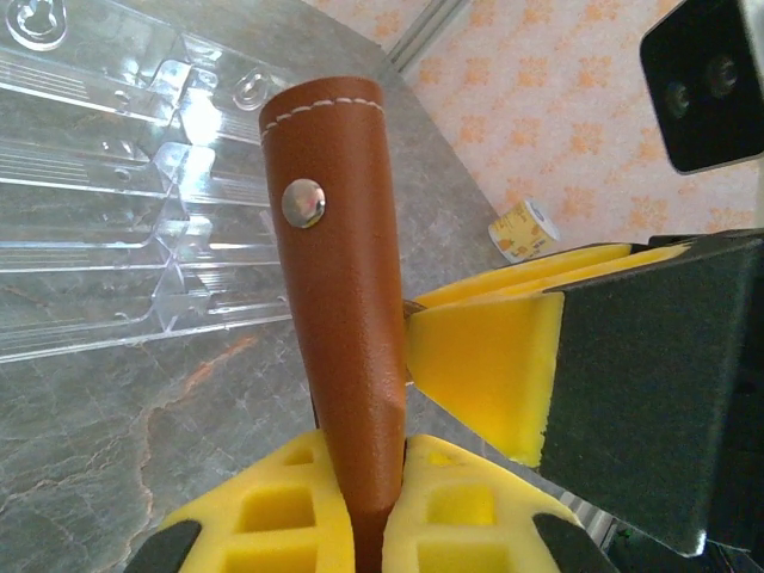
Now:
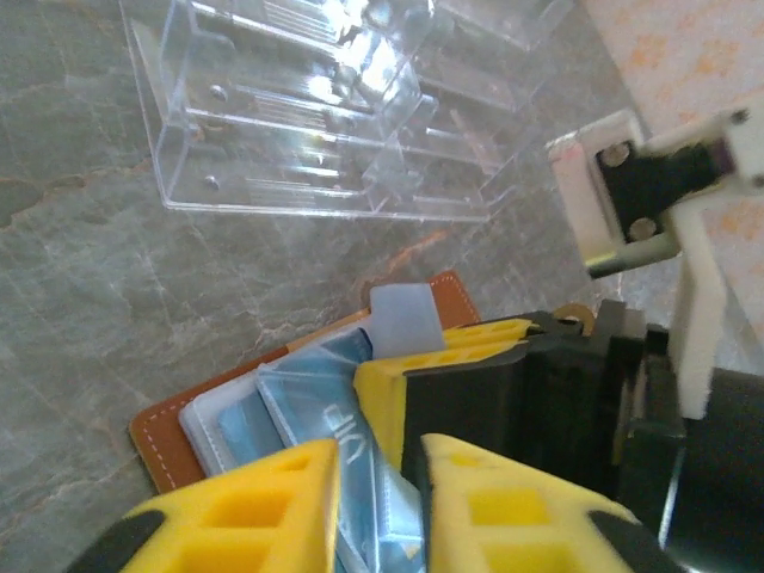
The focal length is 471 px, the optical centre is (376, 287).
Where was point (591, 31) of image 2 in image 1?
[420, 115]
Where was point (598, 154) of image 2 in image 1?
moved
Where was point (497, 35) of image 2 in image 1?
hidden
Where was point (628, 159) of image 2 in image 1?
moved
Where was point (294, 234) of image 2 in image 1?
[61, 375]
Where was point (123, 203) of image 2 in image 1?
out of view
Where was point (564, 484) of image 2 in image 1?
on the gripper
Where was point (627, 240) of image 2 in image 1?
moved
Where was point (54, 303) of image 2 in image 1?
out of view
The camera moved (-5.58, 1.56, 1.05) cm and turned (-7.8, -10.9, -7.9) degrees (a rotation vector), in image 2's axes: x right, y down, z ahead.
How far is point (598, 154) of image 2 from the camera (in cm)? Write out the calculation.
Same point in image 1: it moved, so can't triangulate
Depth ≈ 11.4 cm
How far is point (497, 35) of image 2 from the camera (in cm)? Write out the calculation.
Same point in image 1: hidden, so can't triangulate
Depth ≈ 25.2 cm
